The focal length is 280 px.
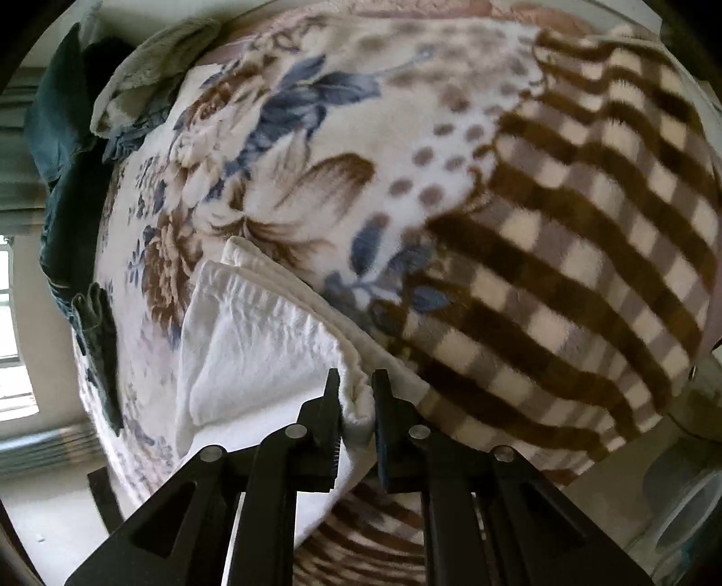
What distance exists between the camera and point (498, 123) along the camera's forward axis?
4.06 inches

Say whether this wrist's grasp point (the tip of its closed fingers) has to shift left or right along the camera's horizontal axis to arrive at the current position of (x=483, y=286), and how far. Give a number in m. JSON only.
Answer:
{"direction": "right", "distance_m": 0.054}

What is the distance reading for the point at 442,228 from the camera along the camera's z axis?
0.121m

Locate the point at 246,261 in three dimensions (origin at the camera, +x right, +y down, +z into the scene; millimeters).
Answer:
(-74, -29, 171)

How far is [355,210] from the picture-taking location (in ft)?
0.470

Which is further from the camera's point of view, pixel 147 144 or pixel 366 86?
pixel 147 144

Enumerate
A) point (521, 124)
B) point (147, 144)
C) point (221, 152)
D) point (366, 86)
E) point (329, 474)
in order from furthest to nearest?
point (147, 144) → point (221, 152) → point (366, 86) → point (521, 124) → point (329, 474)

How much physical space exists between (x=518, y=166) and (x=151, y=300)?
0.397 metres

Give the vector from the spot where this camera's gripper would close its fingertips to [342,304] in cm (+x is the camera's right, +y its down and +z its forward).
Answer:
(-1.0, -3.6, 2.0)

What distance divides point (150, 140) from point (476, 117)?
0.540 meters

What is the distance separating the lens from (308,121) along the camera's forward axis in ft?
0.520

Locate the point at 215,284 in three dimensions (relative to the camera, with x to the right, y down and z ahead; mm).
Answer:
(-97, -14, 171)

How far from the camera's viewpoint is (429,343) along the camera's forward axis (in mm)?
126

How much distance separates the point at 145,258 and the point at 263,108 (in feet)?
0.888

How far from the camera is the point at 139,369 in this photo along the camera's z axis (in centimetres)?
33.2

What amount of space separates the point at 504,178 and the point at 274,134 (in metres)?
0.164

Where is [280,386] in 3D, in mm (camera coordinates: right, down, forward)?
(-47, 49, 157)

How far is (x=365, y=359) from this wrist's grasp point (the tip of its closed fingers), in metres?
0.012

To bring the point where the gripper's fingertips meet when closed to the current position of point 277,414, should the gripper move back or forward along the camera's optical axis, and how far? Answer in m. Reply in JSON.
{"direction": "forward", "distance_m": 0.031}

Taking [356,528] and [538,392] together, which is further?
[356,528]

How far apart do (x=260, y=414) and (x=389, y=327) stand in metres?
0.108

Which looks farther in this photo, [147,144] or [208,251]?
[147,144]

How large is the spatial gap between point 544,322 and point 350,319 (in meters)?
0.097

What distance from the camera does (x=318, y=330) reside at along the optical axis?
0.138m

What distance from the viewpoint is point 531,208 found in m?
0.100

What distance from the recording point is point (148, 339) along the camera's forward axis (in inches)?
11.84

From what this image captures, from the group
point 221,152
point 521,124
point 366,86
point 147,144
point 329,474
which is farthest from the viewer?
point 147,144
